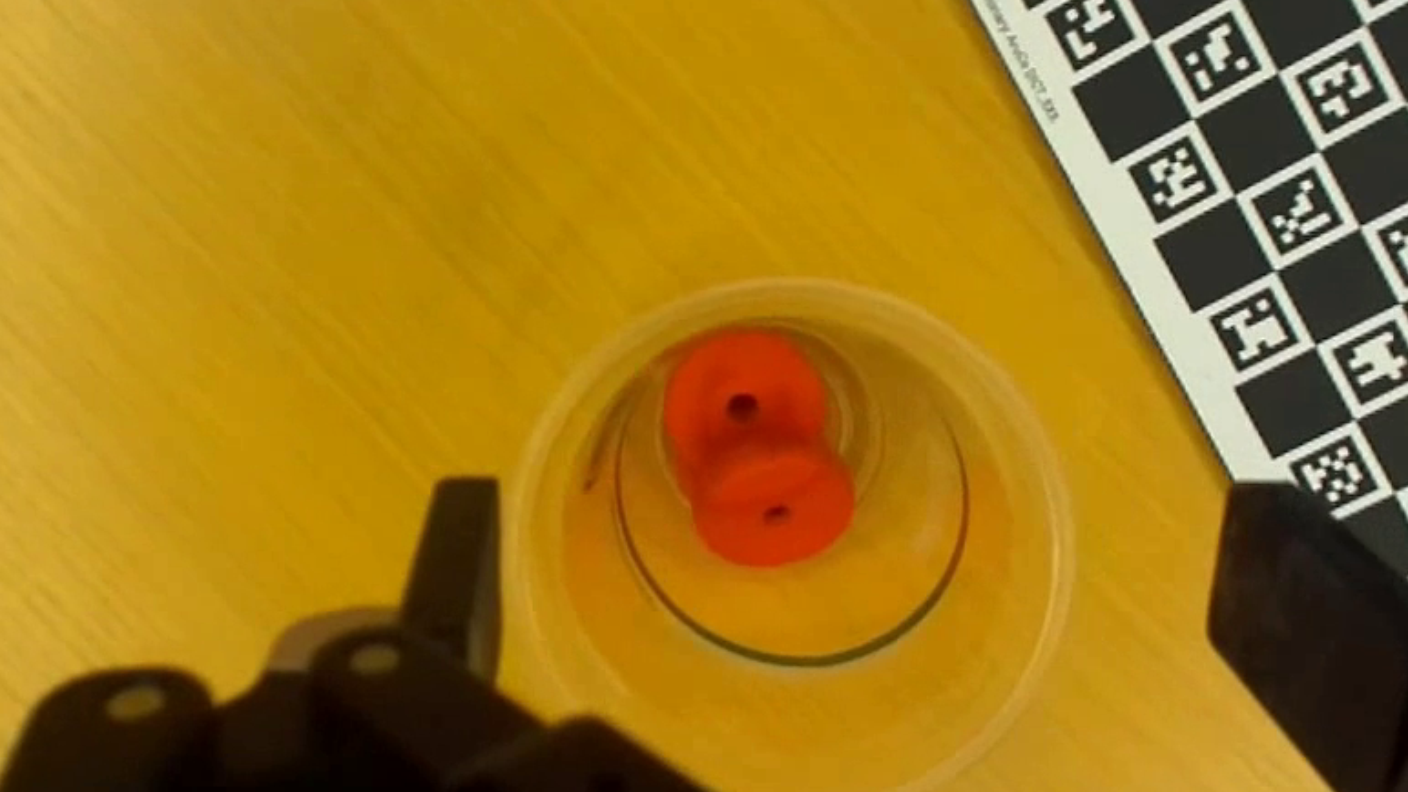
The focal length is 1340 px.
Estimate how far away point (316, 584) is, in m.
0.349
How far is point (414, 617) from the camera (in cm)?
12.6
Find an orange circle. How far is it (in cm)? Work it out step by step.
Pixel: (746, 385)
Opposite edges: (665, 431), (811, 364)
Span in the image = sqrt((811 - 665)^2 + (431 - 364)^2) = 161 px
Actual span ≈ 3.7 cm
Depth = focal length * actual span / span in the image = 1340 * 3.7 / 161 = 30.8 cm
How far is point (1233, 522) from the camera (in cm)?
15.3
